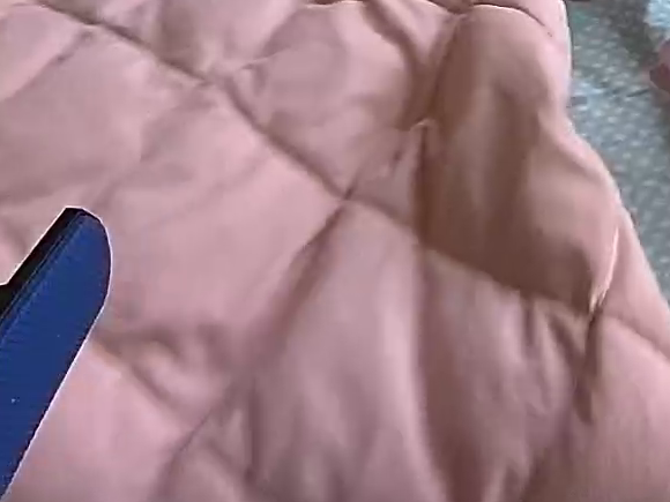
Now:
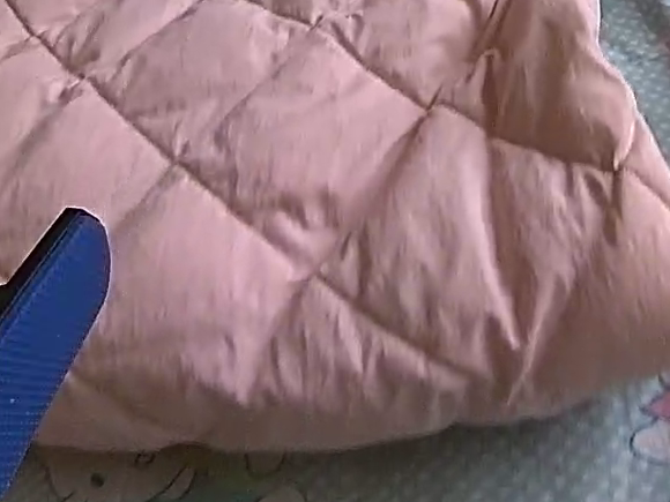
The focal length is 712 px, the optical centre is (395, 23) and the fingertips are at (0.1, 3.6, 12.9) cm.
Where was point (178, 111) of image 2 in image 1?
[39, 197]
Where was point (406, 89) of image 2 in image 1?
[316, 171]
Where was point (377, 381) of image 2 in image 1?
out of view
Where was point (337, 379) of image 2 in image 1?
out of view
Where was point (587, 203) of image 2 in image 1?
[552, 361]
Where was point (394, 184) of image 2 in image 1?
[293, 323]
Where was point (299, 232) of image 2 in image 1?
[177, 375]
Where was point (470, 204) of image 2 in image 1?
[393, 353]
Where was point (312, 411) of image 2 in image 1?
out of view
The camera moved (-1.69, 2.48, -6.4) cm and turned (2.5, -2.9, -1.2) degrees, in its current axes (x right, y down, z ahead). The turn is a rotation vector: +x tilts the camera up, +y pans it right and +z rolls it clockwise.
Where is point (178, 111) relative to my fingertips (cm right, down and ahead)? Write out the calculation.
Same point in image 1: (39, 197)
Lens distortion: too large to triangulate
Depth ≈ 25.1 cm
Right of the camera ≈ -8.0 cm
Down from the camera ≈ 3.2 cm
From the fingertips = (right, down, depth) - fingertips = (-8.0, 3.2, 25.1) - (0.1, 3.6, 12.9) = (-8.1, -0.4, 12.2) cm
If I closed now, would that point be between the fingertips? no
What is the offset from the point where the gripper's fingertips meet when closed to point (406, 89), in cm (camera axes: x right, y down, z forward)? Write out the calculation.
Same point in image 1: (316, 171)
Lens distortion: small
With the camera's turn undone = (316, 171) rotated by (-2.5, 2.9, 1.2) degrees = (348, 202)
Shift in y = 202 - 89 = 113 px
Pixels from centre = 202 - 23 = 179 px
Depth = (focal length * move down - pixels from centre * move ahead) / shift = (712 * 2.48 - 179 * (-6.4)) / 113 = (1765.76 - (-1145.6)) / 113 = 2911.36 / 113 = 25.8 cm
Right of the camera = (x - centre x) * depth / focal length = (406 - 395) * 25.8 / 712 = 0.4 cm
Down from the camera = (y - centre y) * depth / focal length = (89 - 23) * 25.8 / 712 = 2.4 cm
From the fingertips = (right, down, depth) - fingertips = (0.4, 2.4, 25.8) - (0.1, 3.6, 12.9) = (0.3, -1.2, 12.9) cm
If I closed now, would that point be between the fingertips? no
